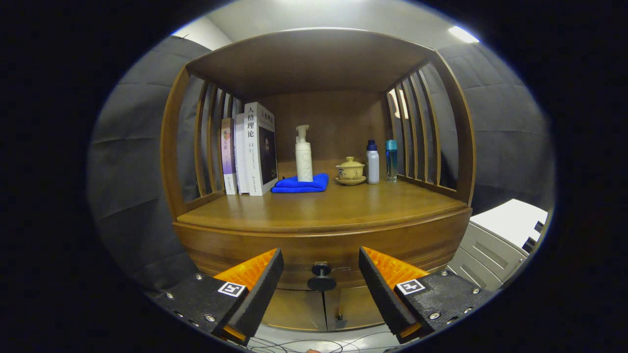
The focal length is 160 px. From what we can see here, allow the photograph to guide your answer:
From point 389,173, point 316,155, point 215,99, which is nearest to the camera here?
point 215,99

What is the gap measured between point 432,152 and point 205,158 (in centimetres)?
53.6

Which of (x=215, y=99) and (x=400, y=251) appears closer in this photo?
(x=400, y=251)

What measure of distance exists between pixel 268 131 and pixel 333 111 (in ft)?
0.747

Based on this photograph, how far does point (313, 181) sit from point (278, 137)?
0.231 m

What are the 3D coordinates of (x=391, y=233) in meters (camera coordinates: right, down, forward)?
(0.100, 0.078, 0.189)

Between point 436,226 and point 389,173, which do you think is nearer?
point 436,226

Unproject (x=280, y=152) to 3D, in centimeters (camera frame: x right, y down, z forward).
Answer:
(-12.2, -11.7, 52.3)

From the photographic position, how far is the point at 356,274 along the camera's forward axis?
0.640 feet

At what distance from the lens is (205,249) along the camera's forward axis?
0.658 feet

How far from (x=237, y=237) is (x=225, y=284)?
0.469 ft

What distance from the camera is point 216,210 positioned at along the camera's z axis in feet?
0.880

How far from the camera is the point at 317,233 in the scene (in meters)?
0.198

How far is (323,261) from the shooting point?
0.194 m

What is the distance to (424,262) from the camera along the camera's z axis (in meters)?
0.200

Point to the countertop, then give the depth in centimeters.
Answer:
(319, 208), 27.0 centimeters

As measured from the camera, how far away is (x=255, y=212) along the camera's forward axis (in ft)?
0.855

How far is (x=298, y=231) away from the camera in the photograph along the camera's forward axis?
0.202 m
